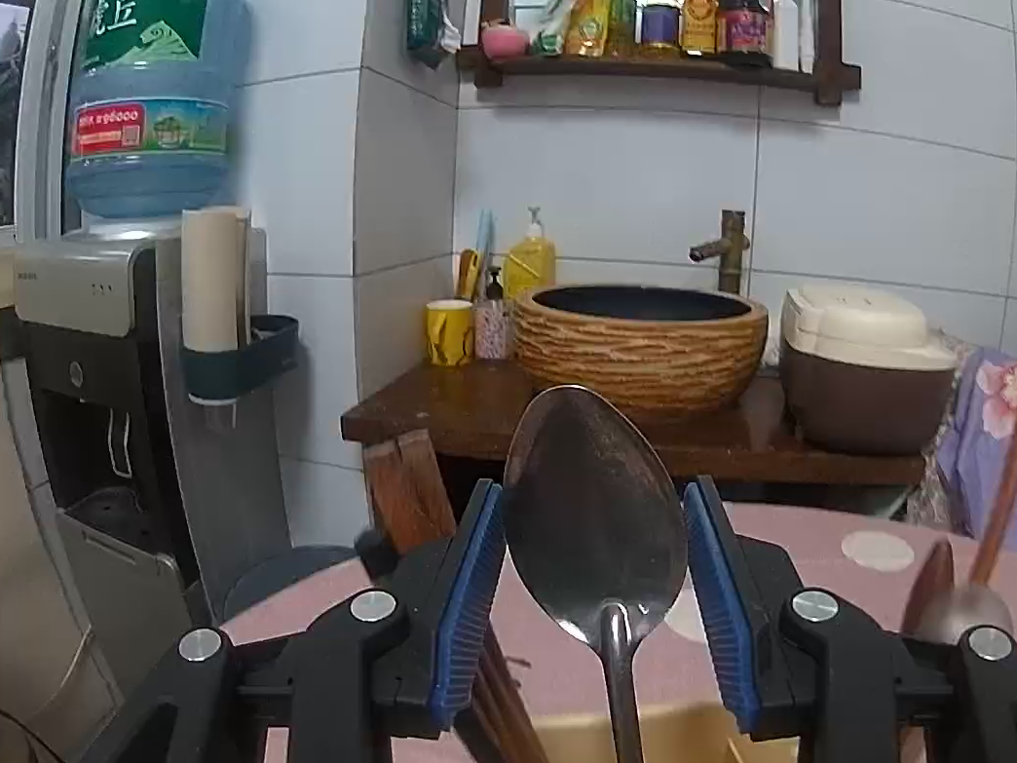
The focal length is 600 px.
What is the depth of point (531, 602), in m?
0.41
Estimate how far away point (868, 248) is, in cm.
109.0
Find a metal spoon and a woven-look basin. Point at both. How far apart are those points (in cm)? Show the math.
Metal spoon: at (591, 512), depth ≈ 11.5 cm
Woven-look basin: at (661, 353), depth ≈ 73.5 cm
Offset in the image plane ≈ 8.4 cm
Depth offset = 73.5 − 11.5 = 62.0 cm
Distance = √(offset in the image plane² + depth offset²) = √(8.4² + 62.0²) = 62.6 cm
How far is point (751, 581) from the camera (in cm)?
8.5
